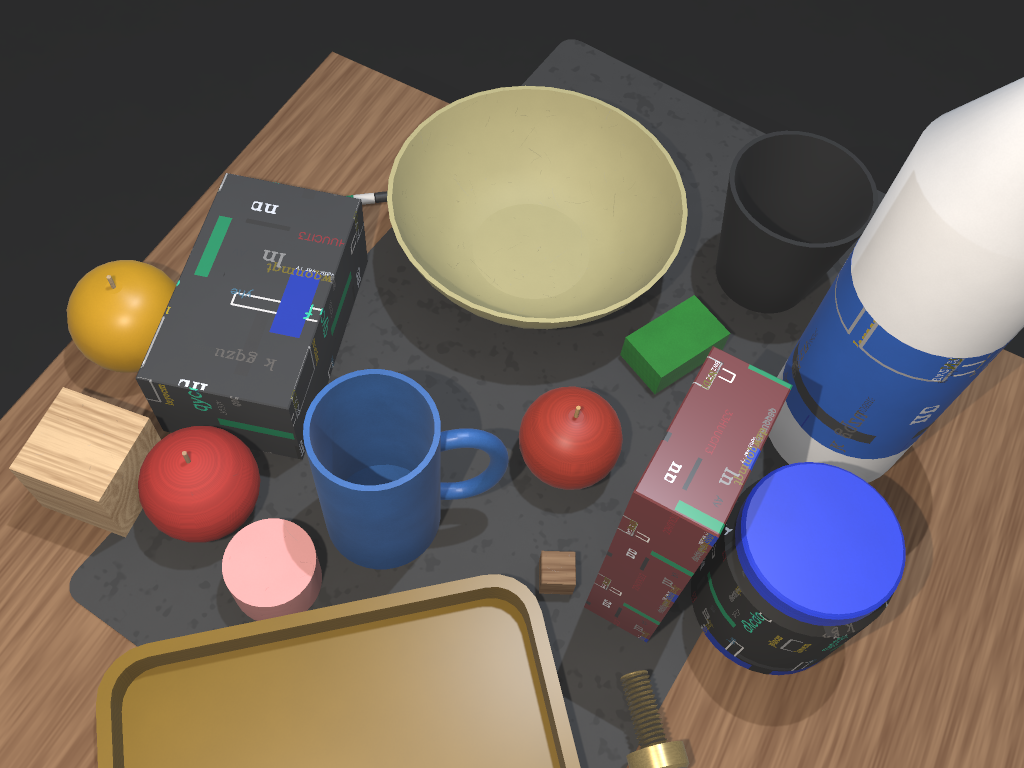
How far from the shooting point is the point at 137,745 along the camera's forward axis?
51.8 cm

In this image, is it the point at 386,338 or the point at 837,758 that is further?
the point at 386,338

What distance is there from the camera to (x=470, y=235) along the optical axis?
687mm

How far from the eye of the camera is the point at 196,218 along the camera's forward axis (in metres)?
0.69

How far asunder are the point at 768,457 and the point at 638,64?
1.18m

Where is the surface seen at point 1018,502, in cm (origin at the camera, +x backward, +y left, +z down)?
(-62.2, -31.2, 7.3)

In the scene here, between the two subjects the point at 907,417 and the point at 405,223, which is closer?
the point at 907,417

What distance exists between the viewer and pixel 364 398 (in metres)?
0.53

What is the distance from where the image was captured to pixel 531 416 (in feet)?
1.89

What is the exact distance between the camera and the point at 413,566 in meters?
0.58

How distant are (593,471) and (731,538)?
0.313 ft

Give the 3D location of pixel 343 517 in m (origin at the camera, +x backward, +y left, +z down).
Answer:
(-0.515, 0.086, 0.068)

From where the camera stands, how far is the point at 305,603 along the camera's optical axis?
0.55 m

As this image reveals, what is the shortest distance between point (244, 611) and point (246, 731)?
2.48 inches

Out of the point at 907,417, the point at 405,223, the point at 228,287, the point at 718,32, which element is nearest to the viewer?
the point at 907,417

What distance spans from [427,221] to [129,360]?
20.7 cm

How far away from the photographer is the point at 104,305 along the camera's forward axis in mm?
578
